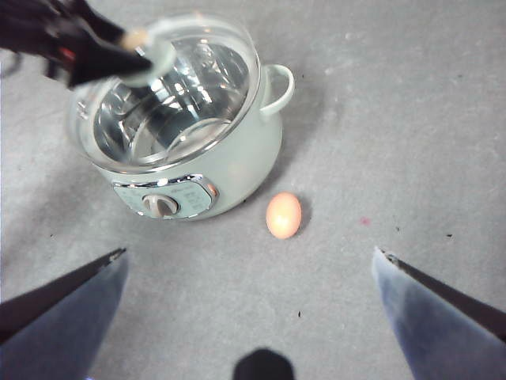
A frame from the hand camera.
Seen from the wrist camera, the raised lid seen at column 198, row 79 is offset from the fingertips by three inches to the left.
For the fingertips to be even with the raised lid seen at column 198, row 79, the arm must advance sixteen inches.
To be level with the pot seen at column 238, row 169, the gripper must still advance eleven inches.
In the pointing direction, the distance still to close between the jaws and the egg seen at column 284, row 214 is ten inches.
